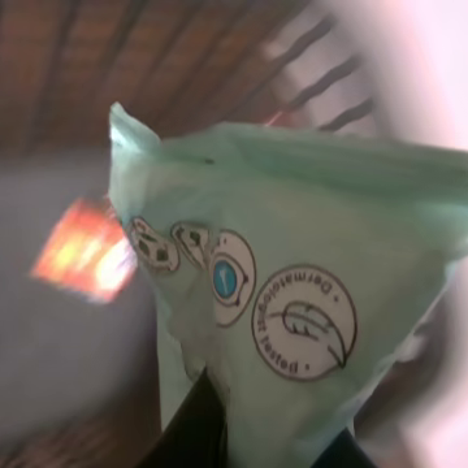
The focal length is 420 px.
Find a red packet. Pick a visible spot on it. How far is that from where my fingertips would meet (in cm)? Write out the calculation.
Where the fingertips would meet: pixel (245, 384), depth ≈ 9.5 cm
Red packet: pixel (86, 261), depth ≈ 37.6 cm
Ahead = object depth − fingertip depth = 37.6 − 9.5 = 28.1 cm
Right of the fingertips ≈ -14.5 cm
Down from the fingertips ≈ -1.0 cm
Straight-line distance = √(ahead² + right² + down²) = √(28.1² + (-14.5)² + (-1.0)²) = 31.6 cm
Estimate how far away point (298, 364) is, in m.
0.071
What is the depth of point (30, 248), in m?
0.355
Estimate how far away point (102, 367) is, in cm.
36.7
